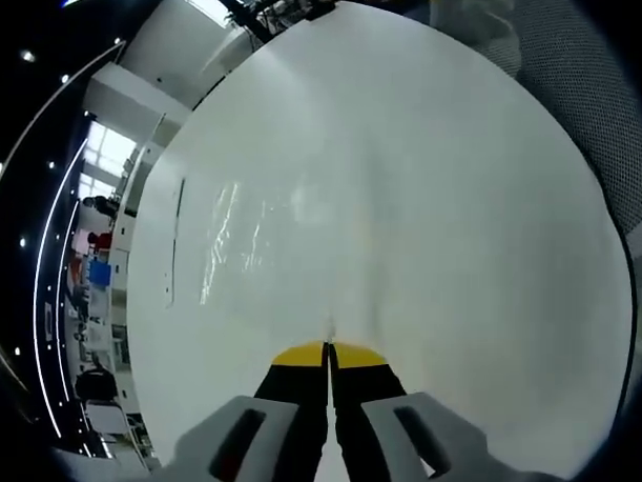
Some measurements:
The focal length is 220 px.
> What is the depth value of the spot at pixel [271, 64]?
About 39.4 centimeters
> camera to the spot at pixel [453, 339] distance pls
About 11.8 centimeters
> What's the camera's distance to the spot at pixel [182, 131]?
About 66.5 centimeters
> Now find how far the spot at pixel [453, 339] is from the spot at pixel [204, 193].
About 40.7 centimeters
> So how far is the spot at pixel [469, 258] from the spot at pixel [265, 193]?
About 22.0 centimeters
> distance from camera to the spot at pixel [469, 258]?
About 12.6 centimeters
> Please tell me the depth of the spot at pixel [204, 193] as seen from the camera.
About 35.2 centimeters
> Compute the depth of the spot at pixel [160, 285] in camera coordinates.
About 39.0 centimeters
